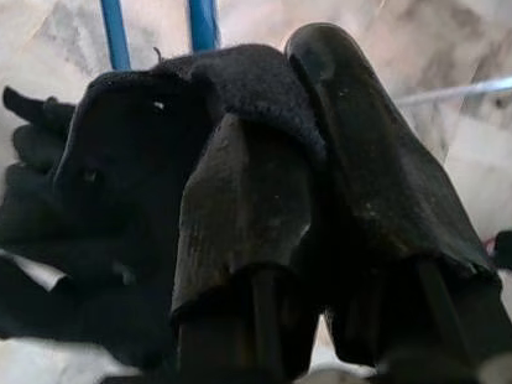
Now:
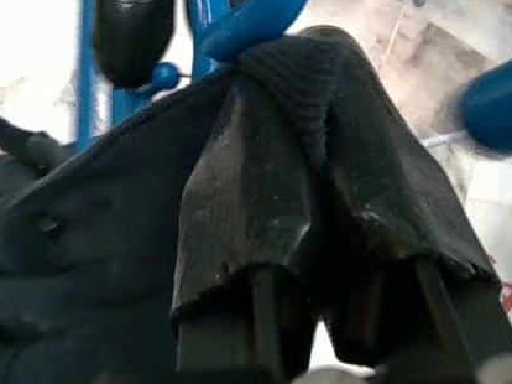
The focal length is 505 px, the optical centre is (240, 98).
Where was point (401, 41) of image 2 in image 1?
out of view
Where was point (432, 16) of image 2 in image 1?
out of view
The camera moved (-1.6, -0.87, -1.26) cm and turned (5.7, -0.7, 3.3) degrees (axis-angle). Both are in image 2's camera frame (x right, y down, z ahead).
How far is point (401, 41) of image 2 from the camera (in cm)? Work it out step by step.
Match in image 1: out of view, so can't triangulate
Estimated depth ≈ 119.1 cm
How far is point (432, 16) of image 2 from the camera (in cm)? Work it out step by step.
Match in image 1: out of view, so can't triangulate
Estimated depth ≈ 126.3 cm
